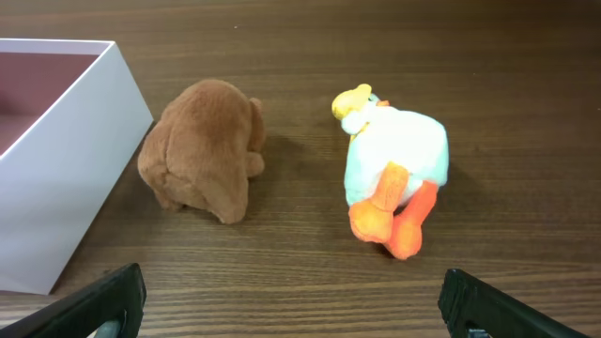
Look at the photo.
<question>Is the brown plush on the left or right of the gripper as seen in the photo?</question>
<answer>left</answer>
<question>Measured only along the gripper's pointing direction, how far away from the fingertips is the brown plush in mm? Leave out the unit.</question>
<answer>119</answer>
